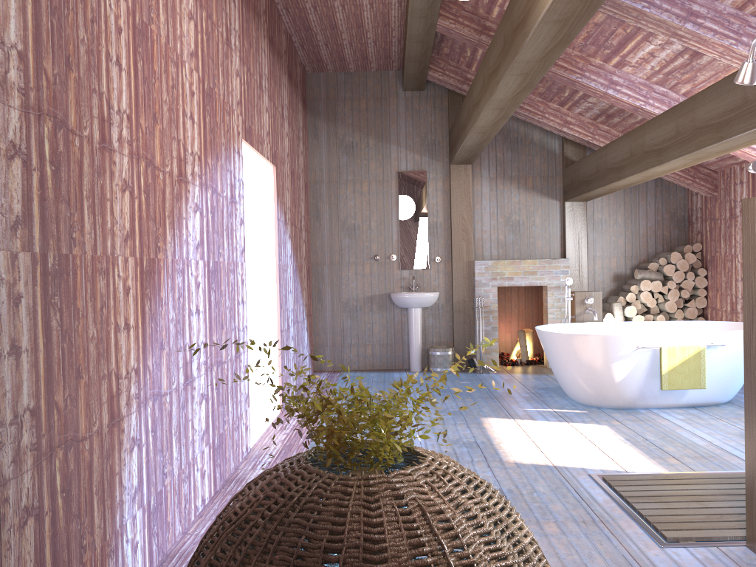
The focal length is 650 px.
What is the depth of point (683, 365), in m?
5.225
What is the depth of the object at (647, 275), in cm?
758.0
